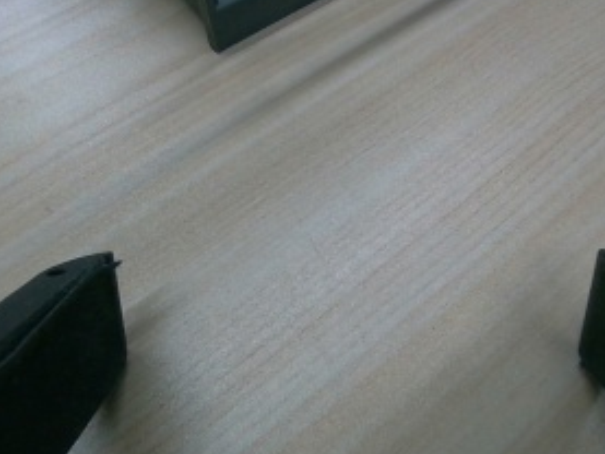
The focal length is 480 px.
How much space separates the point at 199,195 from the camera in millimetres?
115

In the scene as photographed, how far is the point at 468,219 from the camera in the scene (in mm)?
111

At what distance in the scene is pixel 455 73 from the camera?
0.132 meters

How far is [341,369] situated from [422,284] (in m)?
0.026

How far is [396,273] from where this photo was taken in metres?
0.105

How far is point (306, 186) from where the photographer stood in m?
0.115

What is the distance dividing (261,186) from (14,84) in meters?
0.077

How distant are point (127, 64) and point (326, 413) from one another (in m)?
0.107

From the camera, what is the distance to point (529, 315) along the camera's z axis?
0.100 metres

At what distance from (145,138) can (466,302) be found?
0.088 m

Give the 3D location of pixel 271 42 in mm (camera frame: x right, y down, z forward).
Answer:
(-9, -53, 138)

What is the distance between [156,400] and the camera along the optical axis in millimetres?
94

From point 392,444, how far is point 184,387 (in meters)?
0.042

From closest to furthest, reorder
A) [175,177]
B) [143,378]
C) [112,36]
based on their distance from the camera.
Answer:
[143,378] → [175,177] → [112,36]

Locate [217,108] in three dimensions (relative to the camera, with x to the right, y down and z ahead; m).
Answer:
(-0.023, -0.032, 0.127)

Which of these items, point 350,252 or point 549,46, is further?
point 549,46

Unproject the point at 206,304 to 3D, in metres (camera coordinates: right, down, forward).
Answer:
(-0.021, 0.017, 0.102)

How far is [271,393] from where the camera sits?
0.094 metres

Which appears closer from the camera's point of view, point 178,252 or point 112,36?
point 178,252

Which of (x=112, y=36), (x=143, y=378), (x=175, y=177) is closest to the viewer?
(x=143, y=378)

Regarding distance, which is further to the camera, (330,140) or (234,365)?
(330,140)

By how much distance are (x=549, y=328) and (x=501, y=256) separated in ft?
0.060

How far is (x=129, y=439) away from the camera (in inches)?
3.56
